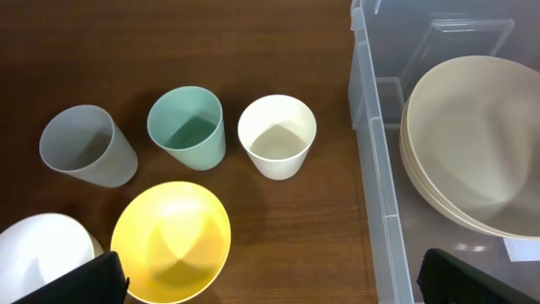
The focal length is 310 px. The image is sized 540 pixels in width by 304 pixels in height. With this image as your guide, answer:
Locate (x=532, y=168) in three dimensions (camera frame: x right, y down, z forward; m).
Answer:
(0.296, 0.019, 0.340)

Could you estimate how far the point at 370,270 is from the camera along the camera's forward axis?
1.076ft

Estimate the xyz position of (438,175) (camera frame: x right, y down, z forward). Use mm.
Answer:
(200, 28, 363)

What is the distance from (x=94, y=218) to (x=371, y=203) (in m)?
0.321

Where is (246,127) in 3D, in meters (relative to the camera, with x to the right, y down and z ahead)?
(-0.025, -0.026, 0.334)

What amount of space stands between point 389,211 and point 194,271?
21.9 centimetres

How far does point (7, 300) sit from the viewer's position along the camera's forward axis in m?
0.318

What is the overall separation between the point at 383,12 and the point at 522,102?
7.64 inches

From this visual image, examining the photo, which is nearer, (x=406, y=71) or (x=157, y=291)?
(x=157, y=291)

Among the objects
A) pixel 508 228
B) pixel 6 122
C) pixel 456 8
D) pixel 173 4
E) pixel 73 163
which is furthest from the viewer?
pixel 173 4

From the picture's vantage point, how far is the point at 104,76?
0.458 metres

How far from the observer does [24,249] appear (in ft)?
1.089

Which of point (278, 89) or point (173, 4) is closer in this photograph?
point (278, 89)

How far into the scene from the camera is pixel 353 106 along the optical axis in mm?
393

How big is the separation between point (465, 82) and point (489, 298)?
358 mm

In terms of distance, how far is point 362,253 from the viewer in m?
0.335

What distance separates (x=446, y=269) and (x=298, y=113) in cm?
26.6

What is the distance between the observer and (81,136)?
353 millimetres

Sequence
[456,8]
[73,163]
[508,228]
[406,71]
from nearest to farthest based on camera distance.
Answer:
[508,228]
[456,8]
[73,163]
[406,71]

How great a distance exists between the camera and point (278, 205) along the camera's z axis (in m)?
0.363

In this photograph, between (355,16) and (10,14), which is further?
(10,14)

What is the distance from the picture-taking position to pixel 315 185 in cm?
37.1

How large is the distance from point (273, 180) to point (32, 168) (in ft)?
1.018
